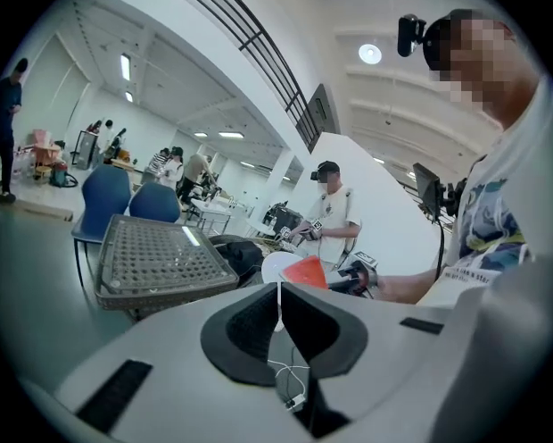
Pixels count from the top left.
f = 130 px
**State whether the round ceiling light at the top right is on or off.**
The round ceiling light is on.

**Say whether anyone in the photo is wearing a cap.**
Yes, someone is.

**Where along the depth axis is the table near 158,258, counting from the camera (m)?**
Maybe 0.51 m.

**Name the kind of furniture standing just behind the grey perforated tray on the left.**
Blue chairs

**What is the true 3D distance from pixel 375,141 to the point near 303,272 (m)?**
roughly 7.73 m

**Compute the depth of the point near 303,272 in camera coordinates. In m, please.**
That's 0.23 m.

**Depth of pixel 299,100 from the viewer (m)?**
Looks like 2.57 m.

